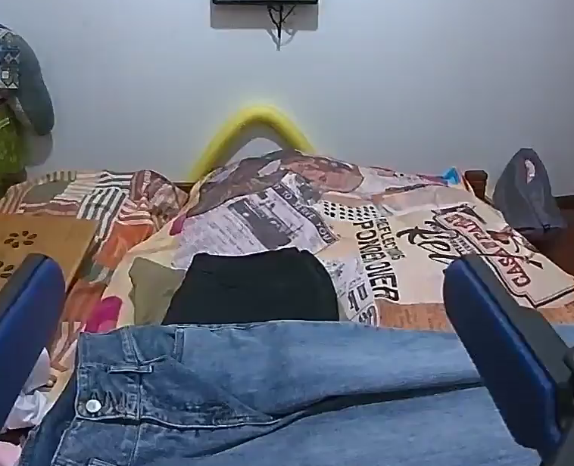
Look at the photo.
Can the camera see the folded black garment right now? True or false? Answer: true
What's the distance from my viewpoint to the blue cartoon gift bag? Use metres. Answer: blue cartoon gift bag not found
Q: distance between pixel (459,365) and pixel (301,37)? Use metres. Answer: 1.49 meters
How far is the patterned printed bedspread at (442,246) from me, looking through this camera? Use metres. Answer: 0.80 meters
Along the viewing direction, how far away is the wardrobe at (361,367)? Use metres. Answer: not in frame
